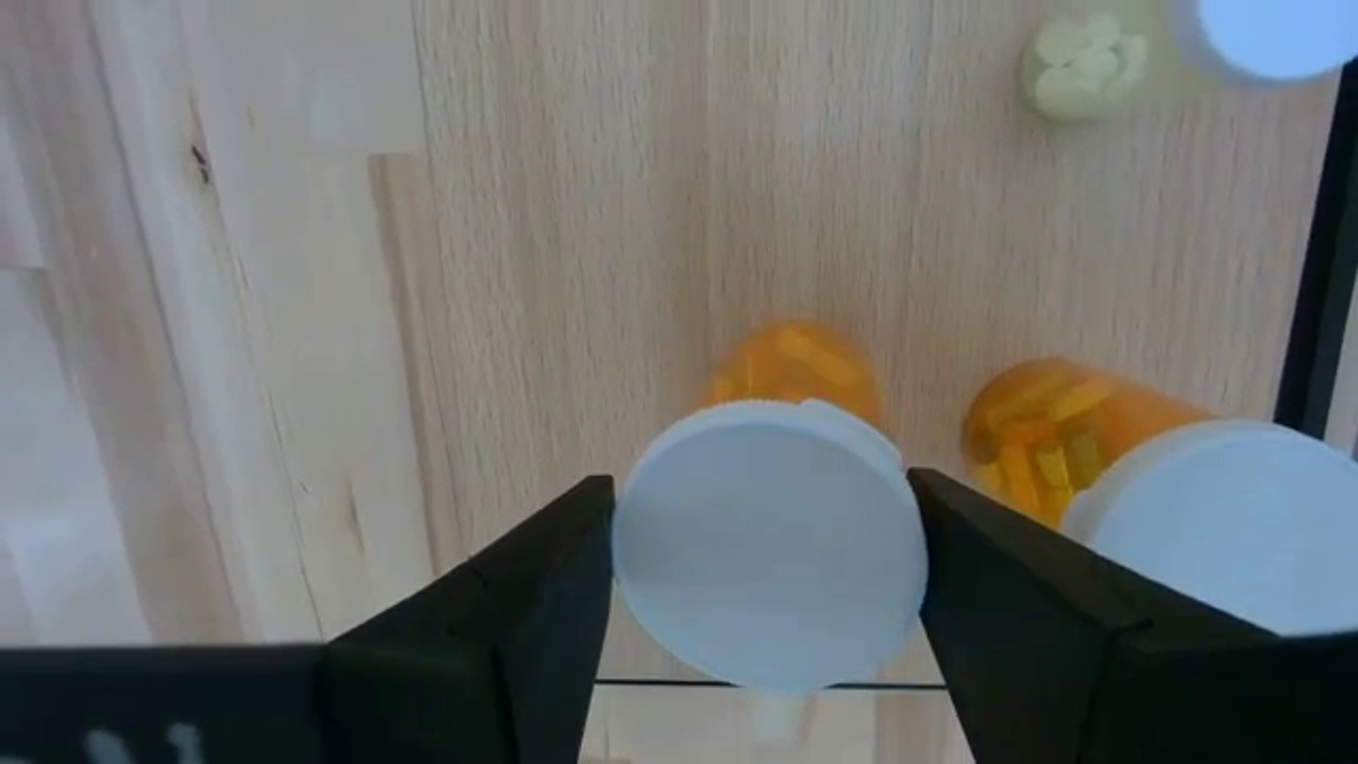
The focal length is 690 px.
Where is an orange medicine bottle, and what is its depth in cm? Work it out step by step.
Location: (790, 372)
Endpoints: (724, 359), (875, 380)
Span in pixels = sqrt((875 - 724)^2 + (380 - 359)^2) = 152 px
True span: about 3.7 cm
Distance from the camera = focal length * true span / span in pixels = 690 * 3.7 / 152 = 16.8 cm
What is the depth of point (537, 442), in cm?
17.7
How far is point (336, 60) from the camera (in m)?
0.20
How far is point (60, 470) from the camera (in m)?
0.24
